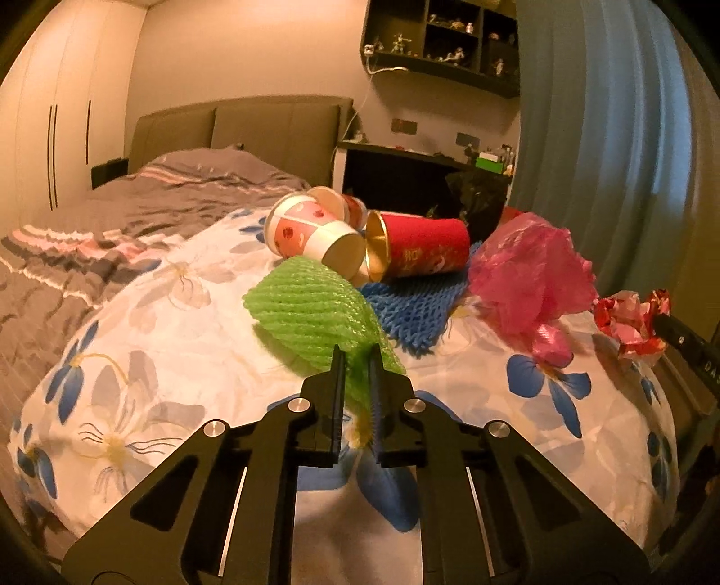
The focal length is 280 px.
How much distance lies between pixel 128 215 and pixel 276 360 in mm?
1090

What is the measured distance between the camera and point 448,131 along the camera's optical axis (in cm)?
161.4

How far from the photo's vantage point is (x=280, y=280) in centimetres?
16.0

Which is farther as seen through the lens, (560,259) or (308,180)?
(308,180)

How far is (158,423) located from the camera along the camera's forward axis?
11.5 centimetres

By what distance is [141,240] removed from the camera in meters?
0.58

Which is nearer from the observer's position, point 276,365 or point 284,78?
point 276,365

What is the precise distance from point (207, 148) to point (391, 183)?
1.27 m

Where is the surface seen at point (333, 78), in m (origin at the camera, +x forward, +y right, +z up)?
(1.461, -0.161, 1.406)

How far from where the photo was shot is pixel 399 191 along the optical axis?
156.8 cm

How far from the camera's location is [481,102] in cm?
146.6

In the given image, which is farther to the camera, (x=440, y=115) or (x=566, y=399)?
(x=440, y=115)

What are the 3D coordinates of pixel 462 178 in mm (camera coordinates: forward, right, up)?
(279, 119, 123)

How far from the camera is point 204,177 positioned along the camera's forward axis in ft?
4.12

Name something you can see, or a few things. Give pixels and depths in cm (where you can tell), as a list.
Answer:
- red cup (418, 252): 21.4 cm
- pink plastic bag (531, 279): 16.8 cm
- patterned paper cup (310, 230): 22.5 cm
- flowered bedspread (179, 342): 16.7 cm
- green foam net sleeve (310, 311)
- blue foam net (414, 306)

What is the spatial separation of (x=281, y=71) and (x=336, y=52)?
1.329 ft

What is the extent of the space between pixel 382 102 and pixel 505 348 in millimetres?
1877

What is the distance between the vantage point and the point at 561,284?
6.81 inches
